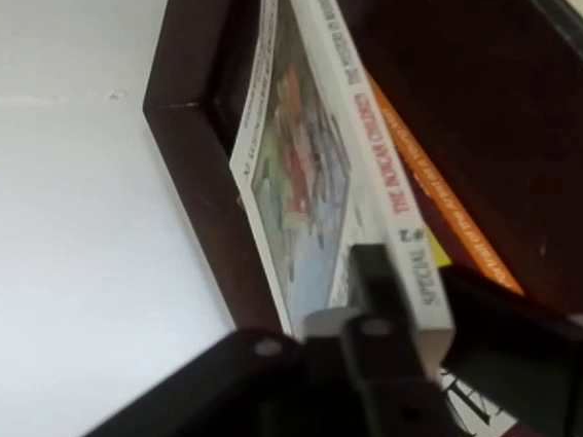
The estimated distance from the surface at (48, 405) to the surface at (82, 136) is 189 millimetres.
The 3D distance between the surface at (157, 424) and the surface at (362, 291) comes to 60 millimetres.
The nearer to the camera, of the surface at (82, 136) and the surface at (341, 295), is the surface at (341, 295).
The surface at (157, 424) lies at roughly 101 millimetres from the camera.
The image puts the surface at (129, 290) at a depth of 393 millimetres.
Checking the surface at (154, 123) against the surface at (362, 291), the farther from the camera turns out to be the surface at (154, 123).
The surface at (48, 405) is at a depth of 337 millimetres.
